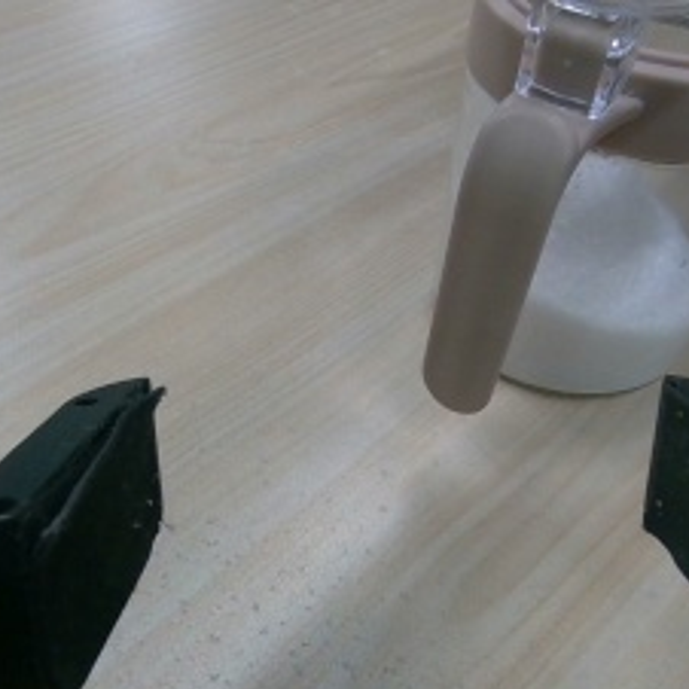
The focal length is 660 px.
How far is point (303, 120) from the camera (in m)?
0.281
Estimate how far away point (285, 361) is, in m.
0.192
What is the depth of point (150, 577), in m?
0.149
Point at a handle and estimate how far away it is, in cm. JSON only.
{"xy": [541, 135], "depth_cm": 11.2}
